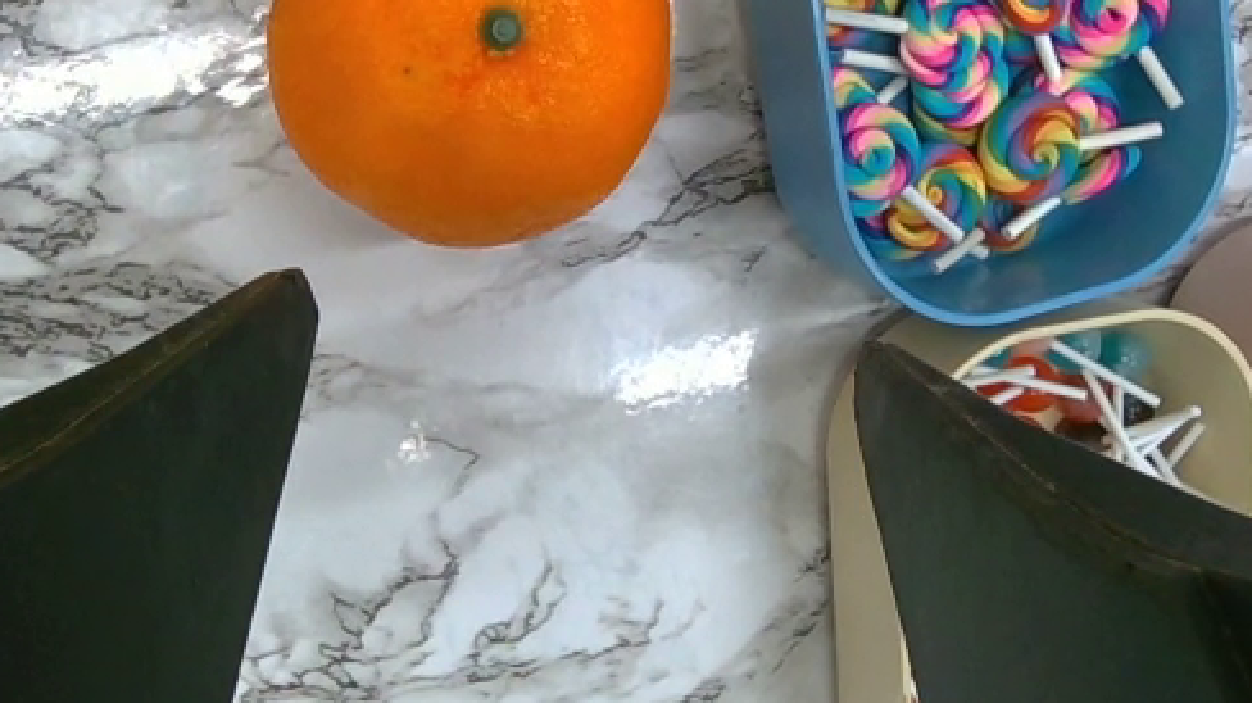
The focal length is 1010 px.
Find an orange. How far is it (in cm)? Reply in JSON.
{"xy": [470, 34], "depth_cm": 15.9}
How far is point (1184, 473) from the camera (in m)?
0.265
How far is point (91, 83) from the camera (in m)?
0.210
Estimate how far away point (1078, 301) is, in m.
0.226
